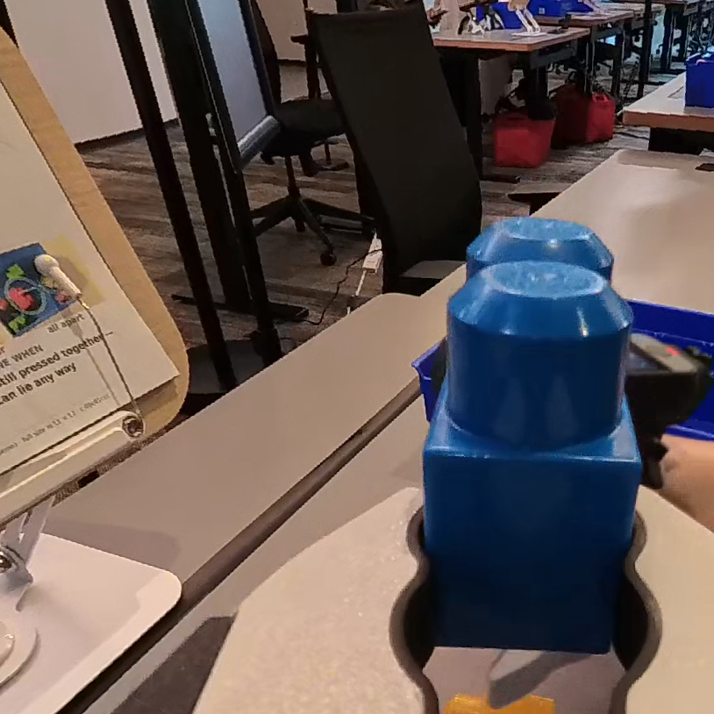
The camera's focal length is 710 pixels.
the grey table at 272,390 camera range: 0.774 meters.
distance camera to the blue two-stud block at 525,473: 0.098 meters.
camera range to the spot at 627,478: 0.096 meters.
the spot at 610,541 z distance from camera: 0.099 meters.
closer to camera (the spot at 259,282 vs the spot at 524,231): The spot at 524,231.
